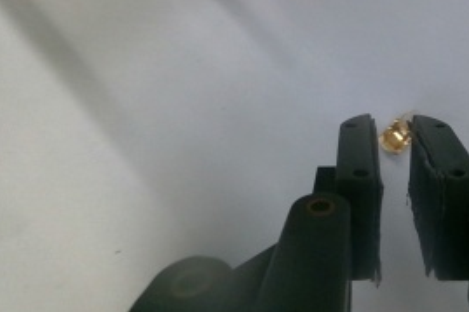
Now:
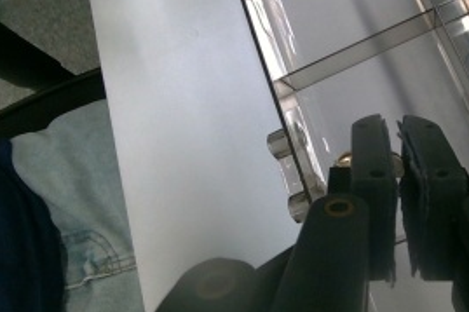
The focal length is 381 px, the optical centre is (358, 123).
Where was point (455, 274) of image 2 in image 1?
on the gripper
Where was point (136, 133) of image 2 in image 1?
out of view
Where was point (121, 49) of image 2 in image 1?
out of view
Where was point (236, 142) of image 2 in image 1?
out of view
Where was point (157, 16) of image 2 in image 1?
out of view
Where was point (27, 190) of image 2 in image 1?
out of view
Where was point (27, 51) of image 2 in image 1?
out of view
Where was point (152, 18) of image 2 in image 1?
out of view
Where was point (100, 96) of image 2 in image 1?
out of view
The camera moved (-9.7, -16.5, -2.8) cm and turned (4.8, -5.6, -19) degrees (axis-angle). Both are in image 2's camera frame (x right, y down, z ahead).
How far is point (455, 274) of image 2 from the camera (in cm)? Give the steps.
In image 1: it moves with the camera, so can't triangulate
Depth by eye ≈ 7.8 cm
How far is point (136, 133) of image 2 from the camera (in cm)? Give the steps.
In image 1: out of view, so can't triangulate
Depth by eye ≈ 24.3 cm
